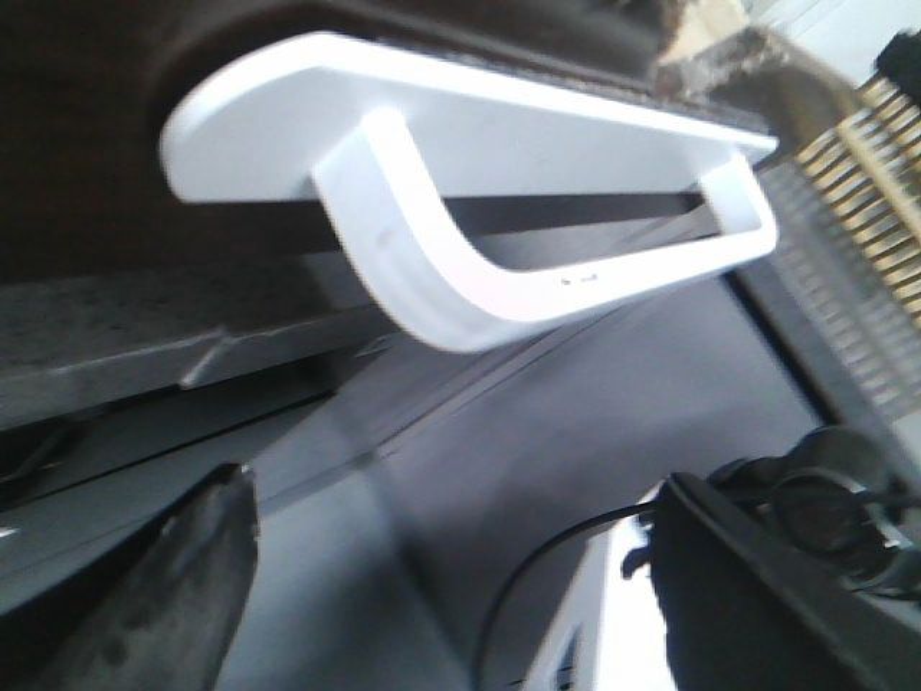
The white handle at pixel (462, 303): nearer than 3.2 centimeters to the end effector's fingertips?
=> nope
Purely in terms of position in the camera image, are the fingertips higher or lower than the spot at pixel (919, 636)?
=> higher
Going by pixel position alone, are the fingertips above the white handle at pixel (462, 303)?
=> nope
